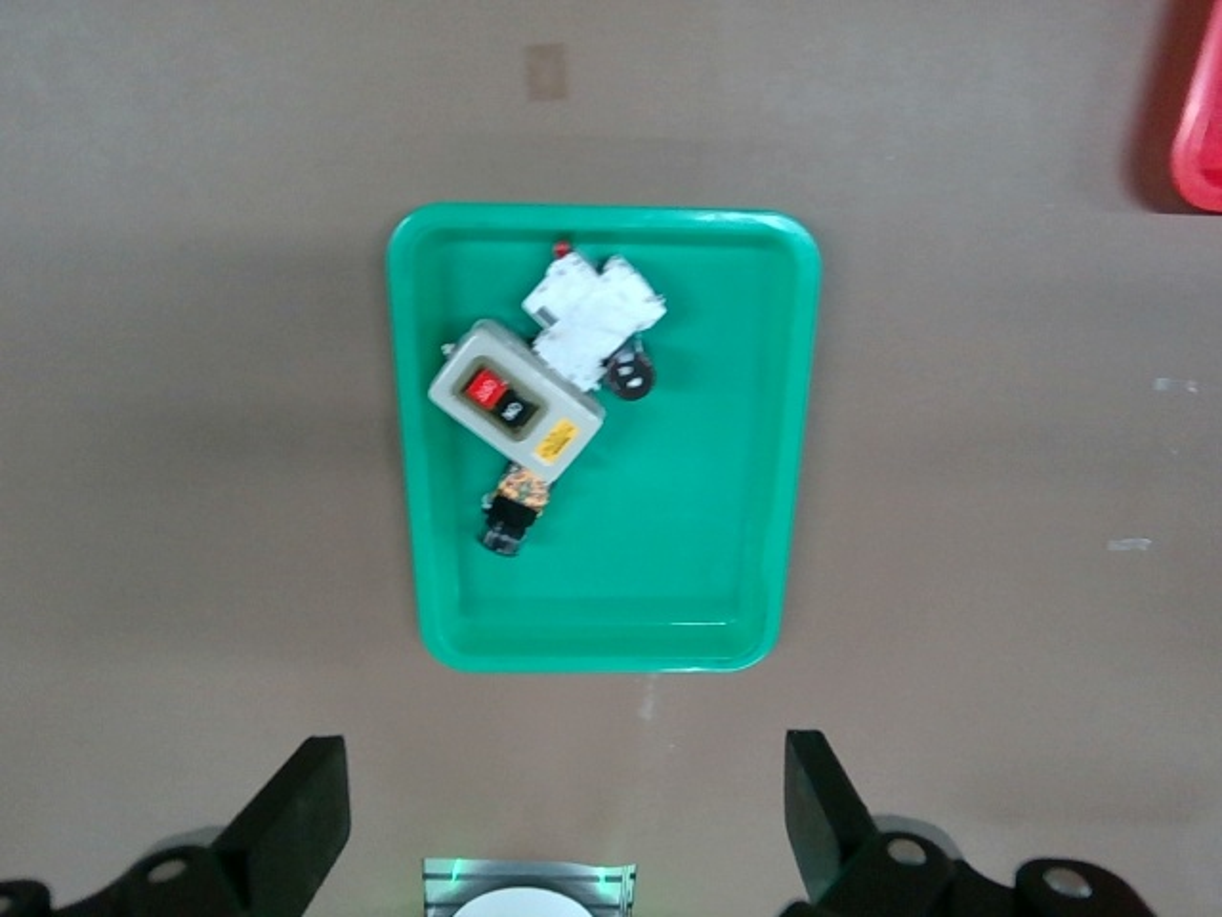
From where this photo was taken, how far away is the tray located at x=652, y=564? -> Approximately 556 mm
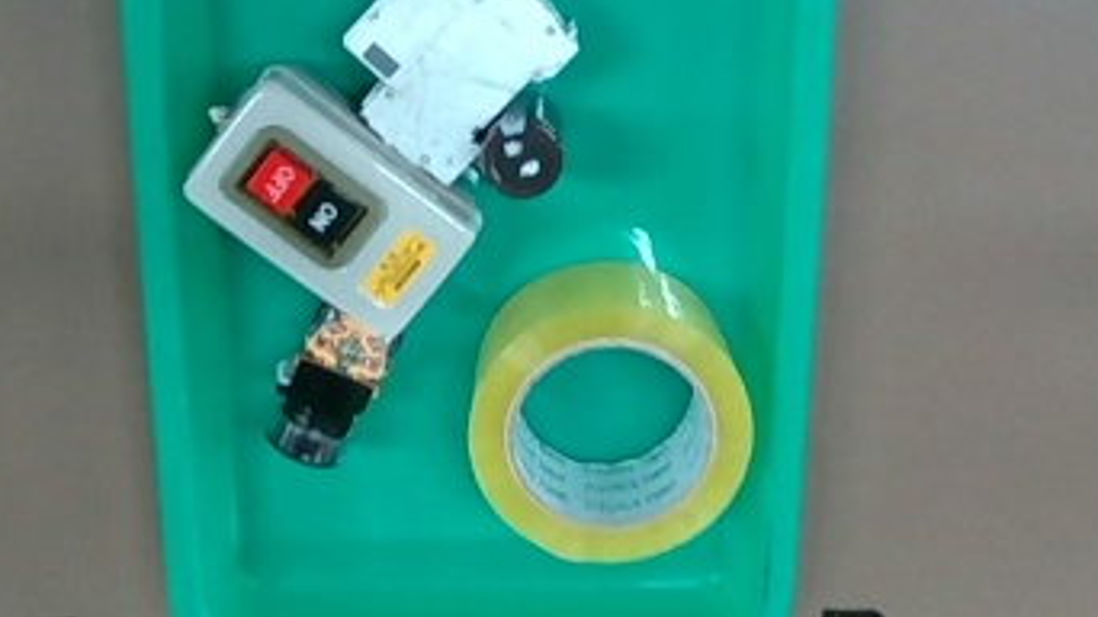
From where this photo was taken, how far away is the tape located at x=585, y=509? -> Approximately 503 mm
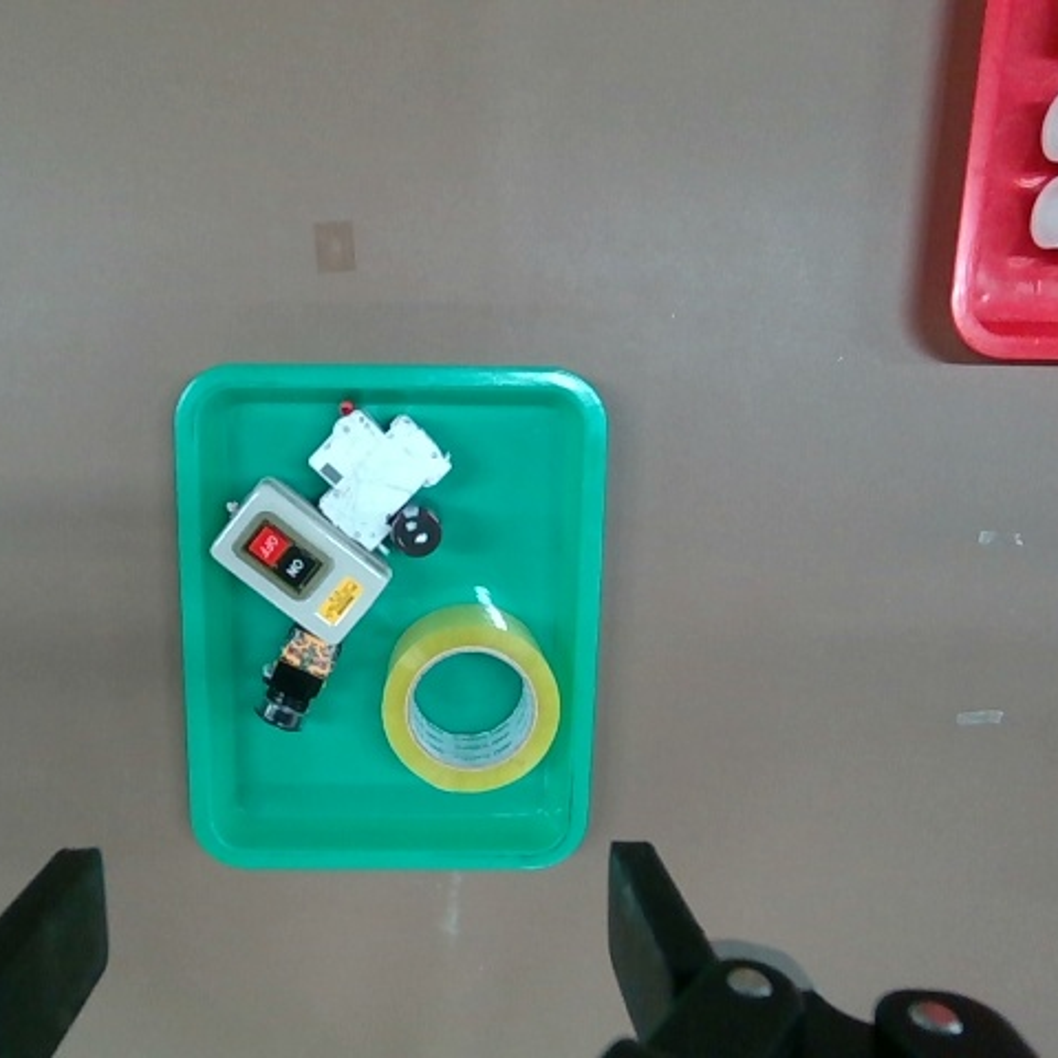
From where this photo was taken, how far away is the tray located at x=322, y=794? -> Approximately 593 mm
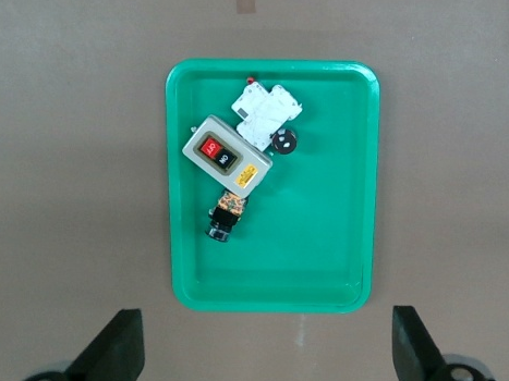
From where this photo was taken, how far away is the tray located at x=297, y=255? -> Approximately 582 mm
